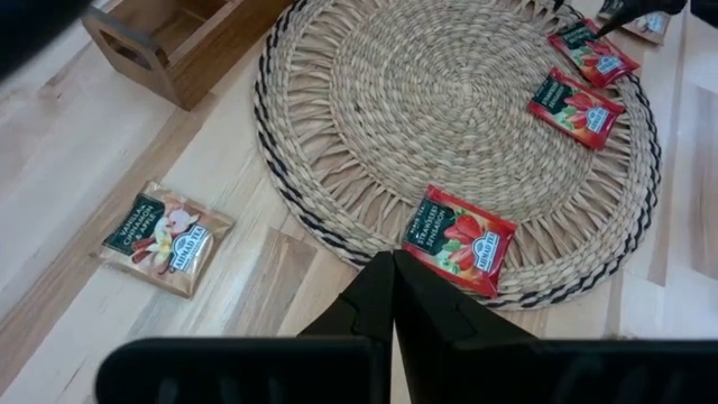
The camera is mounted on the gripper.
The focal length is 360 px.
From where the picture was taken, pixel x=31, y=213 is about 10.0 inches away.
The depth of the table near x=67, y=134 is 10.9 inches.
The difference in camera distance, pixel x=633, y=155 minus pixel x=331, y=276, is 2.7 inches.
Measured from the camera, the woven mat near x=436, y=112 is 12.7 inches away.
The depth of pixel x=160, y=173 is 10.9 inches.
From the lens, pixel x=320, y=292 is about 10.2 inches away.
